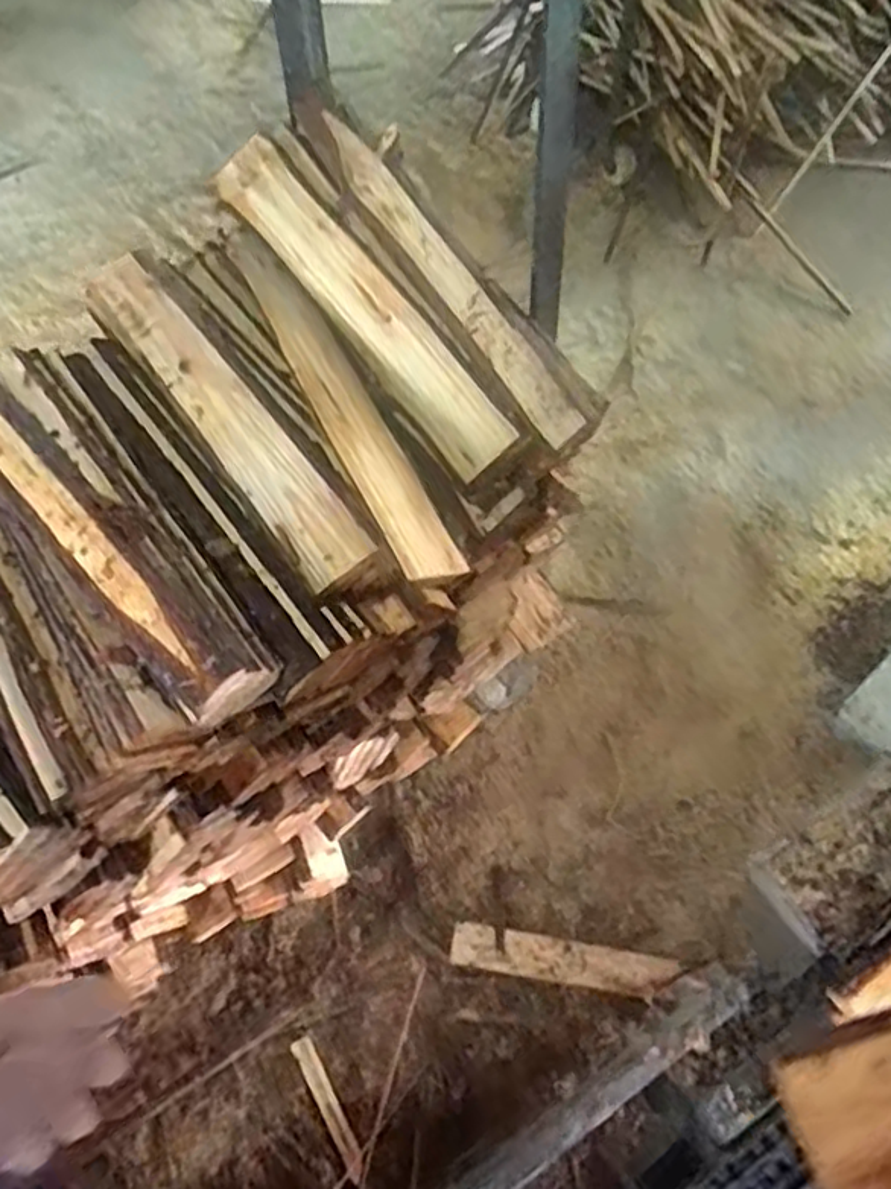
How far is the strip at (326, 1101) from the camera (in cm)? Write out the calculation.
Edge pixels: (296, 1039), (360, 1183)
True size ≈ 22.4 cm
Size in pixels = √((360 − 296)² + (1183 − 1039)²) = 158 px
Focal length ≈ 870 px
Depth = focal length × true size / size in pixels = 870 × 22.4 / 158 = 123.3 cm
